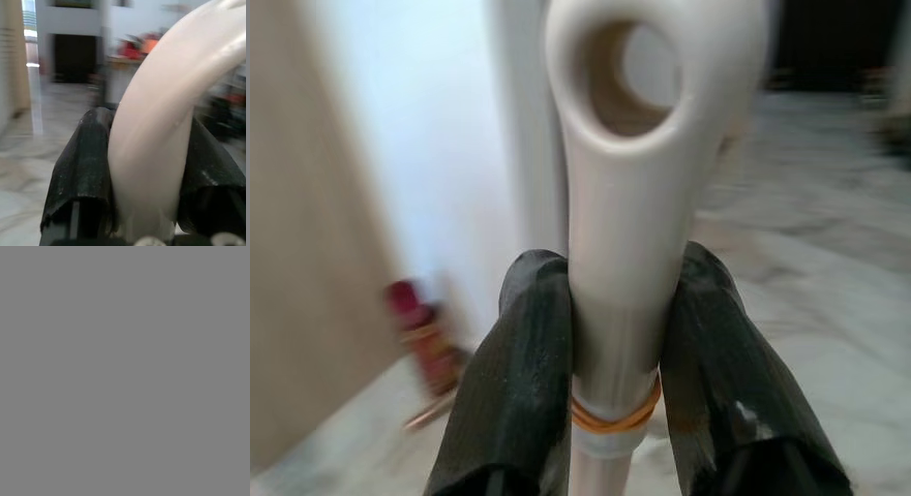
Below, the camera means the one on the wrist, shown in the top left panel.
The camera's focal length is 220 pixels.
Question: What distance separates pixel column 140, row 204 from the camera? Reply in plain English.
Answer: Looking through the camera, pixel column 140, row 204 is about 5.9 centimetres away.

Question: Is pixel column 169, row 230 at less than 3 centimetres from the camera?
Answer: No.

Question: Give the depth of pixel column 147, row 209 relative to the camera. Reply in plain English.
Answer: The distance from the camera to pixel column 147, row 209 is 6.0 centimetres.

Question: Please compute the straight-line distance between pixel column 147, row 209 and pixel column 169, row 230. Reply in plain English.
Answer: The straight-line distance between pixel column 147, row 209 and pixel column 169, row 230 is 1.3 centimetres.

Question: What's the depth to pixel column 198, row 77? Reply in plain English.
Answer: The range from the camera to pixel column 198, row 77 is 5.8 centimetres.

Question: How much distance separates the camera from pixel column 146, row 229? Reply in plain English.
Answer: Along the camera's viewing axis, pixel column 146, row 229 is 6.4 centimetres out.

